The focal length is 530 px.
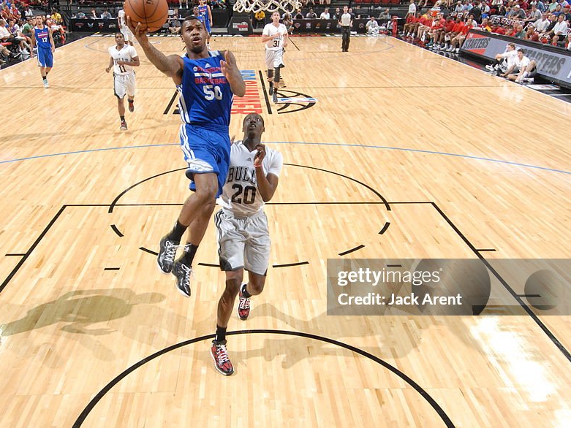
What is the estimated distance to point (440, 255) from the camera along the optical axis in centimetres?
592

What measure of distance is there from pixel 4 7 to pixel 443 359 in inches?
897

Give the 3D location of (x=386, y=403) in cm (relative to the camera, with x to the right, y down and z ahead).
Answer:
(71, 134, 384)

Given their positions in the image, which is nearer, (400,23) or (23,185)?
(23,185)

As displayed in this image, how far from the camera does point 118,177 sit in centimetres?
788

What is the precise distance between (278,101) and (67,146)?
5455mm

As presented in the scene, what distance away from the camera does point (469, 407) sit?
3.84 meters

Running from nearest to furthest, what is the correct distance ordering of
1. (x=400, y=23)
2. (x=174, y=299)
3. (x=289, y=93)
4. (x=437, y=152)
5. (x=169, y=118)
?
1. (x=174, y=299)
2. (x=437, y=152)
3. (x=169, y=118)
4. (x=289, y=93)
5. (x=400, y=23)

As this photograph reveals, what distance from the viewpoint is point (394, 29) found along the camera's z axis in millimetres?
27736

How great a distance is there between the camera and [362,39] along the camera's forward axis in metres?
26.0

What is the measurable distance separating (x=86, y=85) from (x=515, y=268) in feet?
40.4

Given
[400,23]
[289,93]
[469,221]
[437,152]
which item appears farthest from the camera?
[400,23]

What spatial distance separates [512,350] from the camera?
447cm

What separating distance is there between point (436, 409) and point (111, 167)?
626cm

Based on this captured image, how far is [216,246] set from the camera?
239 inches

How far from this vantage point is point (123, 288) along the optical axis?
16.8 ft

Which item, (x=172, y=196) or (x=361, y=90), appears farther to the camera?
(x=361, y=90)

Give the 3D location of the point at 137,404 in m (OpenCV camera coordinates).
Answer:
(-1.05, 1.35, 3.72)

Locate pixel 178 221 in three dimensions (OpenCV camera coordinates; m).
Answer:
(-0.82, 0.06, 4.03)

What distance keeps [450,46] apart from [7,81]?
16.8 meters

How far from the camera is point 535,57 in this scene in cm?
1580

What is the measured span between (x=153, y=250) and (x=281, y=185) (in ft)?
8.30

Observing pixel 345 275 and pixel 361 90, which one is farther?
pixel 361 90
